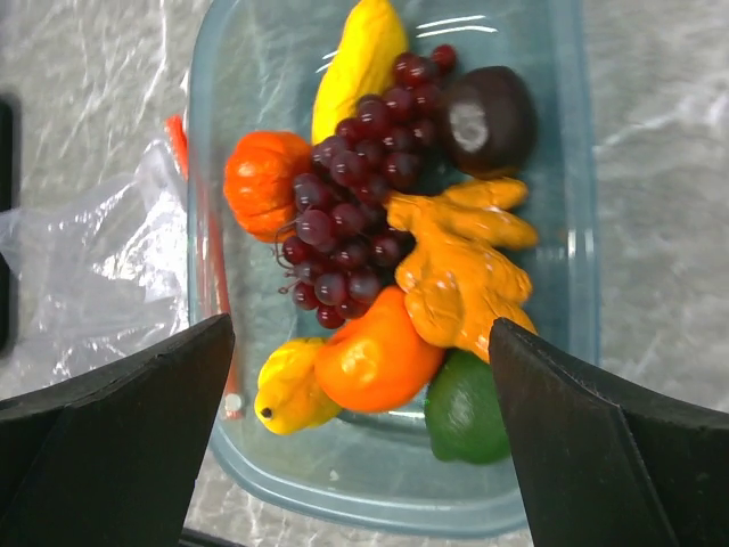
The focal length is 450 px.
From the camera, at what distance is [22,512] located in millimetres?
65

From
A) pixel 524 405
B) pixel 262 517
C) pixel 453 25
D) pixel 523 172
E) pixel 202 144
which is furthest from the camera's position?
pixel 202 144

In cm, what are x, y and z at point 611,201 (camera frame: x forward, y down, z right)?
(27.6, -4.3, 14.7)

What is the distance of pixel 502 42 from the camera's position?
30.9 centimetres

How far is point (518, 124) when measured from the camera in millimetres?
252

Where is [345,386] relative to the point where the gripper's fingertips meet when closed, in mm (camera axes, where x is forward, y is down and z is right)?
(103, 47, -10)

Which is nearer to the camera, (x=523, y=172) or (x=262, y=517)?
(x=523, y=172)

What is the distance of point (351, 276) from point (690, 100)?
0.745 ft

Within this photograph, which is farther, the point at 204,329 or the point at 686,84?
the point at 686,84

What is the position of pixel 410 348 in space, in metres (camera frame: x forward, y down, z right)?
(0.245, 0.042, 0.020)

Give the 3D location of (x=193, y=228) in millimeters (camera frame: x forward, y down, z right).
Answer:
(417, -40, -169)

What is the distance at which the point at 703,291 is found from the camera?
254 millimetres

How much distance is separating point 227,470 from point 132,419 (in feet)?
0.734

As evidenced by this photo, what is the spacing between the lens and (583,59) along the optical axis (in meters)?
0.287

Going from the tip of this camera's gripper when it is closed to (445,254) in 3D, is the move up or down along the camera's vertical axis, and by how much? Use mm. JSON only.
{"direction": "up", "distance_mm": 28}

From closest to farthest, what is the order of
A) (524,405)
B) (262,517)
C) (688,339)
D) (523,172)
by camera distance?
(524,405) < (688,339) < (523,172) < (262,517)

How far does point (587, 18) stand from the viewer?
0.944ft

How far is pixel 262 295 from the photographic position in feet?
1.247

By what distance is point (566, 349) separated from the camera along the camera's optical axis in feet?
0.918

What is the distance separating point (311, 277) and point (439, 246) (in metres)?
0.085

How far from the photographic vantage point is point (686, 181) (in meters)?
0.260

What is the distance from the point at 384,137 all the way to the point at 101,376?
21.9 cm

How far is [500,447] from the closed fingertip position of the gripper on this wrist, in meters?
0.139

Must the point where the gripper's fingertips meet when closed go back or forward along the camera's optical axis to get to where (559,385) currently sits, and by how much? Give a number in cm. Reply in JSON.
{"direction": "back", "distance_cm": 5.8}

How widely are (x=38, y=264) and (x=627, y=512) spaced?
62.0 centimetres

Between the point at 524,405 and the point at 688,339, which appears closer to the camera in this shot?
the point at 524,405

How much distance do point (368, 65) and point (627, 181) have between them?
0.181 m
